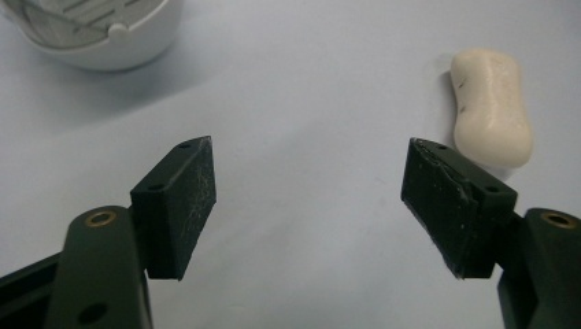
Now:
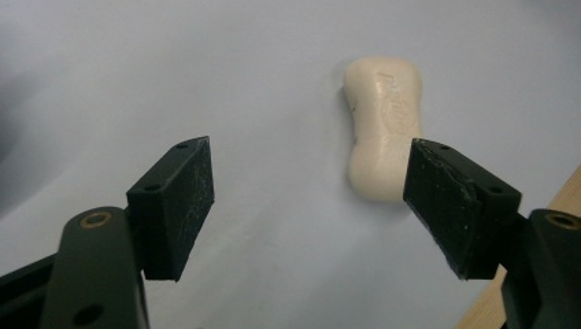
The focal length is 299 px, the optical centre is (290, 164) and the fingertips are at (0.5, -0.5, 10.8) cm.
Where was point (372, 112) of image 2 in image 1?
[484, 85]
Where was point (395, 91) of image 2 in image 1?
[503, 73]
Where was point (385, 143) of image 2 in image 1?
[496, 110]
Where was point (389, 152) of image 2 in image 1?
[499, 118]
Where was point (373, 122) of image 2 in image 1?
[485, 93]
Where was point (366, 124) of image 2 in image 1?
[477, 94]
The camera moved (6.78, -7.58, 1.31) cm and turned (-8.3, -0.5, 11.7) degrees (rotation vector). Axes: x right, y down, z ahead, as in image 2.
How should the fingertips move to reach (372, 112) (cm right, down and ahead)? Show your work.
Same point in image 1: (484, 85)
Lens distortion: small
Without the rotation = (484, 85) rotated by (8.3, 0.5, -11.7) degrees = (474, -5)
Shift in y = -5 - 112 = -117 px
Pixels from centre = -5 - 164 = -169 px
Depth = (focal length × move down - pixels from centre × move ahead) / shift = (299 × (-7.58) - (-169) × 1.31) / (-117) = (-2266.42 - (-221.39)) / (-117) = -2045.03 / (-117) = 17.5 cm
Right of the camera = (x - centre x) × depth / focal length = (372 - 290) × 17.5 / 299 = 4.8 cm
Down from the camera = (y - centre y) × depth / focal length = (112 - 164) × 17.5 / 299 = -3.0 cm
Offset = (right, down, depth) - fingertips = (4.8, -3.0, 17.5) - (0.5, -0.5, 10.8) = (4.3, -2.5, 6.7) cm
Would the fingertips close on that exact spot? no
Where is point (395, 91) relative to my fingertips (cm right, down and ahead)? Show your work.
Same point in image 1: (503, 73)
Lens distortion: small
Without the rotation = (503, 73) rotated by (8.3, 0.5, -11.7) degrees = (493, -23)
Shift in y = -23 - 91 = -114 px
Pixels from centre = -23 - 164 = -187 px
Depth = (focal length × move down - pixels from centre × move ahead) / shift = (299 × (-7.58) - (-187) × 1.31) / (-114) = (-2266.42 - (-244.97)) / (-114) = -2021.45 / (-114) = 17.7 cm
Right of the camera = (x - centre x) × depth / focal length = (395 - 290) × 17.7 / 299 = 6.2 cm
Down from the camera = (y - centre y) × depth / focal length = (91 - 164) × 17.7 / 299 = -4.3 cm
Offset = (right, down, depth) - fingertips = (6.2, -4.3, 17.7) - (0.5, -0.5, 10.8) = (5.7, -3.8, 6.9) cm
Would the fingertips close on that exact spot? no
